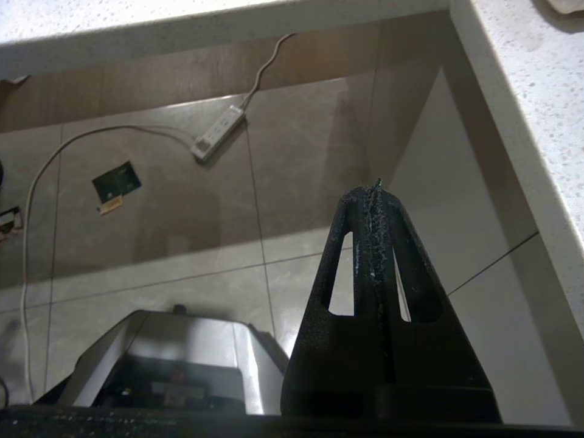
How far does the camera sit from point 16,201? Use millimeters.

~1275 mm

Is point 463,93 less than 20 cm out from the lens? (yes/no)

no

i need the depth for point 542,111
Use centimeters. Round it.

~28 cm

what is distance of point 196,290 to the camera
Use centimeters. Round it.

~112 cm

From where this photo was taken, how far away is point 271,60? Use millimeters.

~1378 mm

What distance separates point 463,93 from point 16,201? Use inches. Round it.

~53 in

